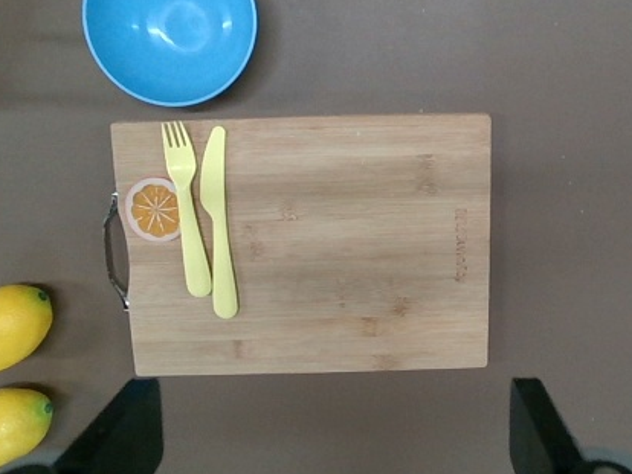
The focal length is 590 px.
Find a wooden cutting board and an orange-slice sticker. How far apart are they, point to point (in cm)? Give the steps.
Wooden cutting board: at (357, 214), depth ≈ 53.0 cm
Orange-slice sticker: at (150, 200), depth ≈ 52.2 cm
Offset in the image plane ≈ 18.4 cm
Depth offset = 53.0 − 52.2 = 0.8 cm
Distance = √(offset in the image plane² + depth offset²) = √(18.4² + 0.8²) = 18.4 cm
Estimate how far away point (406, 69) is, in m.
0.517
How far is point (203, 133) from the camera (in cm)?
51.5
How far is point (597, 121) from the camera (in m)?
0.527
